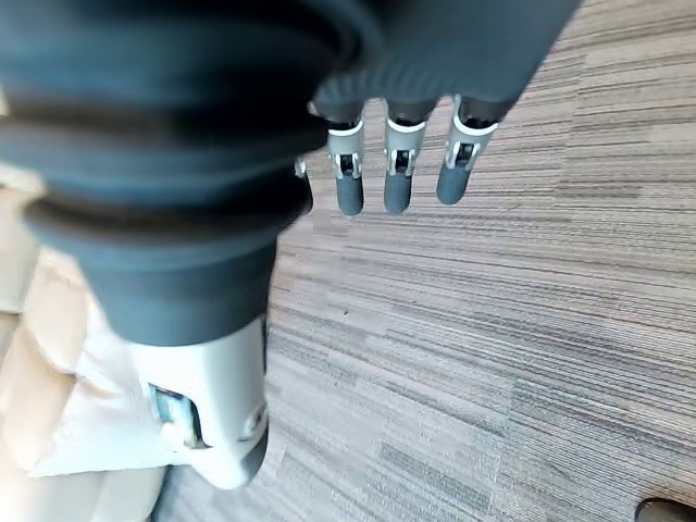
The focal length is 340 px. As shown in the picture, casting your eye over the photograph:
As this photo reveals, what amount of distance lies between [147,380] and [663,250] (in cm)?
67.9

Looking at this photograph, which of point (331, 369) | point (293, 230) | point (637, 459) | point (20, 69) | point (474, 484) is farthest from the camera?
point (293, 230)

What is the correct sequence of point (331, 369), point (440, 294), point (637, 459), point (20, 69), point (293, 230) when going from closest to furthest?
point (20, 69)
point (637, 459)
point (440, 294)
point (331, 369)
point (293, 230)

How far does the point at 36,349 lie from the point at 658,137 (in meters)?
1.431

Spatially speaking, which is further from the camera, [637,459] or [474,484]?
[474,484]

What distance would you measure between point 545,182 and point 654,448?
0.435 m

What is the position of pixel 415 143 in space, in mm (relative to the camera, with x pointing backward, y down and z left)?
(-137, -54, -34)

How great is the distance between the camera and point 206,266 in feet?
0.171

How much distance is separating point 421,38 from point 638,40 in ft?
2.654

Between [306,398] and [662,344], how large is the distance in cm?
65.5

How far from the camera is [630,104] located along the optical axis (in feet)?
1.845

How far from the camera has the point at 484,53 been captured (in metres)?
0.067

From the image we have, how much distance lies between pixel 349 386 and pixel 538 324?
392mm

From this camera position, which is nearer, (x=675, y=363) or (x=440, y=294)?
(x=675, y=363)

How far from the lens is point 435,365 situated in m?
0.654

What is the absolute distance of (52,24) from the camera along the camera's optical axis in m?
0.036

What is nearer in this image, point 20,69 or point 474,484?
point 20,69

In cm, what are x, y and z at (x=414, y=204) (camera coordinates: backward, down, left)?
(-77.4, -16.3, -18.8)

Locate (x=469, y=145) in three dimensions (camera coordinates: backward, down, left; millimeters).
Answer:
(-132, -51, -53)

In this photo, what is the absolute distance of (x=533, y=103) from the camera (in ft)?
2.171

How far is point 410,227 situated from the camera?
30.12 inches

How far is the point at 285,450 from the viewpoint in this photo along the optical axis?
0.814 m

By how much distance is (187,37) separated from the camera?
4.0cm
